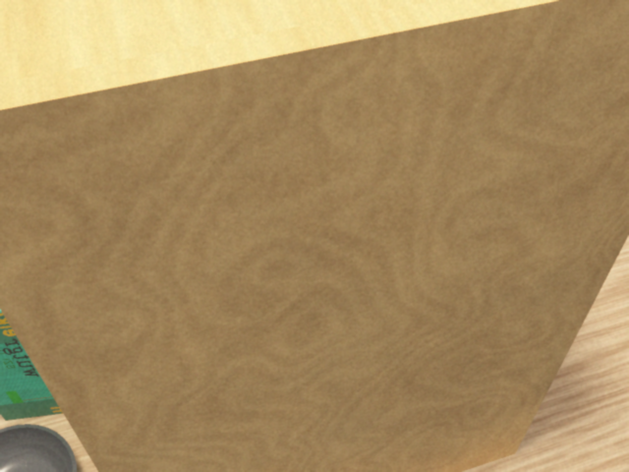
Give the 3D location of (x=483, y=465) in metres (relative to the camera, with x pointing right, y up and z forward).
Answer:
(0.134, -0.183, 0.570)

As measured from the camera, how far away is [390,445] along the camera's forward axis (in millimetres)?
479

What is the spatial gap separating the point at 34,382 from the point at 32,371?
1.6 centimetres

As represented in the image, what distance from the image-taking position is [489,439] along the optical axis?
53.1 cm

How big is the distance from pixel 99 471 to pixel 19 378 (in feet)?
0.676

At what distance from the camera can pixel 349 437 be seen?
0.446m

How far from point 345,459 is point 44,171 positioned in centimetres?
31.9

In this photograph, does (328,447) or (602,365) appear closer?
(328,447)

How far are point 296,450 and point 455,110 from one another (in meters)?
0.259

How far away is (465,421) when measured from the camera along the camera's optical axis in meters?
0.488

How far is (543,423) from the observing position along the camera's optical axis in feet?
1.946

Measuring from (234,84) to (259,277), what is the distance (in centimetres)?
10.0

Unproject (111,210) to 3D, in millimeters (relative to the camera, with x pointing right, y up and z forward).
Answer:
(-68, 8, 241)

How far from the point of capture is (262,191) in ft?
0.843

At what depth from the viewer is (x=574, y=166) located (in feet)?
1.004

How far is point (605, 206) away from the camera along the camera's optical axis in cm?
33.8

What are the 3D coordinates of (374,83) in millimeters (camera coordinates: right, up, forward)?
(20, 50, 235)

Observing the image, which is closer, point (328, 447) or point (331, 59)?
point (331, 59)

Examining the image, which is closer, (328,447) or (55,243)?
(55,243)

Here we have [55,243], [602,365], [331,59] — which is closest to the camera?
[331,59]

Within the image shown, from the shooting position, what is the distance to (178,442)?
0.380m

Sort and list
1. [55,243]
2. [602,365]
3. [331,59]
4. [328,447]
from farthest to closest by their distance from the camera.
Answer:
[602,365] → [328,447] → [55,243] → [331,59]

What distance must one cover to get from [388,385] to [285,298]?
0.415 feet
